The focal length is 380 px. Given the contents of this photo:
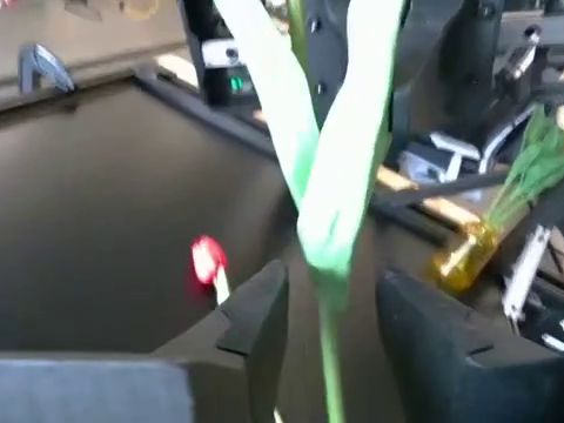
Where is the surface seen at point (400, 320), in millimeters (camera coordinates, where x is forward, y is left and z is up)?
(85, -27, -25)

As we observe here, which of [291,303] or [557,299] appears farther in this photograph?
[557,299]

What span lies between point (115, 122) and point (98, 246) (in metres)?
0.253

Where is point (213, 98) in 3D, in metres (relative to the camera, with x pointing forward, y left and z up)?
(0.192, 0.034, 0.056)

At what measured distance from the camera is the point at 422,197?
0.633m

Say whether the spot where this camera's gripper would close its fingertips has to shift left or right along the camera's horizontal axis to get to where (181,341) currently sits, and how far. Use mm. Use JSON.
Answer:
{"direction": "left", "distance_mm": 32}

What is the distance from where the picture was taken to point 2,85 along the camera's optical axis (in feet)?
6.828

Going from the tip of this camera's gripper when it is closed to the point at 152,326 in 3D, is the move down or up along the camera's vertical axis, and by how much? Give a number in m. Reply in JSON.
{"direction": "down", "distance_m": 0.083}

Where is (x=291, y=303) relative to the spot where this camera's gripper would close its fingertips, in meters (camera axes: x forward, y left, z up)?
(0.316, 0.004, -0.083)

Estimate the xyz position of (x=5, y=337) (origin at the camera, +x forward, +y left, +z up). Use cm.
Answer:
(29.7, 21.0, -9.6)

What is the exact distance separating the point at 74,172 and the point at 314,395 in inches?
14.55

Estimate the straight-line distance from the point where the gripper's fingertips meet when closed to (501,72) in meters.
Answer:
0.115

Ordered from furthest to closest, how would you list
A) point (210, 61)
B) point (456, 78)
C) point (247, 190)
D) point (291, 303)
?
point (247, 190) > point (291, 303) > point (210, 61) > point (456, 78)

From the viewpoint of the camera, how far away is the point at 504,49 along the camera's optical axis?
14.6 cm

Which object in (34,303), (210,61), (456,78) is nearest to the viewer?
(456,78)

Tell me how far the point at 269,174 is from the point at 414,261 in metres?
0.266

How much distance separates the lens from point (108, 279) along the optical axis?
0.367 metres

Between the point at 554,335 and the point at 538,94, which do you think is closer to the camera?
the point at 538,94

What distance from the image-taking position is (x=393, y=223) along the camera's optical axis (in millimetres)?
642

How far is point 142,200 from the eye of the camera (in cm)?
46.7

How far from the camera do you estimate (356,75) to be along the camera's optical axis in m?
0.094

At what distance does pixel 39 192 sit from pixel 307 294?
0.314 metres

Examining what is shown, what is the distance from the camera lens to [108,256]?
0.388 metres

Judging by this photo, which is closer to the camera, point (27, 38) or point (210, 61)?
point (210, 61)

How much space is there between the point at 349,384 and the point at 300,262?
16.2 centimetres

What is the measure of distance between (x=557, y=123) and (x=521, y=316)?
1.269ft

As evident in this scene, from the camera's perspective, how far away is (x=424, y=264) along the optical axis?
58.0 cm
